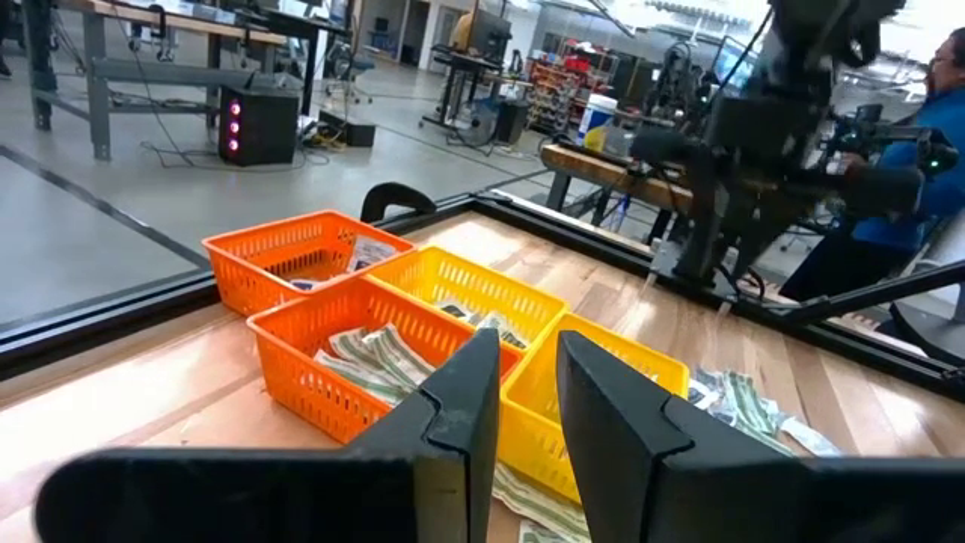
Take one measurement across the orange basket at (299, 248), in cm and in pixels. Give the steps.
True size ≈ 15.2 cm
Edges: (218, 280), (371, 227)
Apparent size = sqrt((371 - 218)^2 + (280 - 227)^2) = 162 px
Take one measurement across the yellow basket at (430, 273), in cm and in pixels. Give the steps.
True size ≈ 4.5 cm
Edges: (461, 304), (478, 264)
Apparent size = sqrt((478 - 461)^2 + (304 - 264)^2) = 43 px
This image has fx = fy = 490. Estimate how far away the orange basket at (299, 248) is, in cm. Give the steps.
Depth = focal length * true size / apparent size = 490 * 15.2 / 162 = 46.0 cm
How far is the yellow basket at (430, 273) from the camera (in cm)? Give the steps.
Depth = focal length * true size / apparent size = 490 * 4.5 / 43 = 51.3 cm
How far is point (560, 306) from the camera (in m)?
0.449
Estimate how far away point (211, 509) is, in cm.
3.5
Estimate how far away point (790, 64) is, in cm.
31.7
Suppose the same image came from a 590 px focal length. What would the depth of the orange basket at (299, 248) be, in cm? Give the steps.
Depth = focal length * true size / apparent size = 590 * 15.2 / 162 = 55.4 cm
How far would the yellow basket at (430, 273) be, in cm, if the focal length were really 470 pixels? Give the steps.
Depth = focal length * true size / apparent size = 470 * 4.5 / 43 = 49.2 cm
